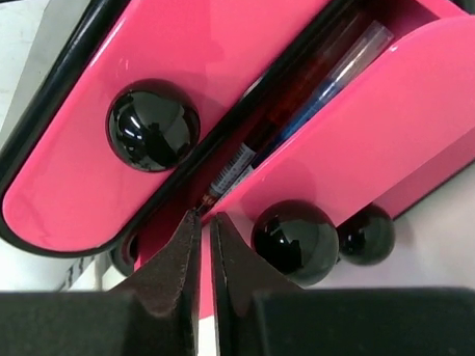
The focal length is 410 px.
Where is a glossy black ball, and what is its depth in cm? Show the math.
Pixel: (295, 237)
Endpoints: (264, 212), (331, 266)
Apparent size = √((331 − 264)² + (266 − 212)²) = 86 px
Physical size ≈ 3.0 cm
Depth = focal length × physical size / apparent size = 410 × 3.0 / 86 = 14.3 cm
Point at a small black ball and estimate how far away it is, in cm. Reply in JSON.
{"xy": [367, 237], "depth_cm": 18.4}
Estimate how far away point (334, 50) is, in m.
0.145
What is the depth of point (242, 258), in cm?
9.8
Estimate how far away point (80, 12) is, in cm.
13.1
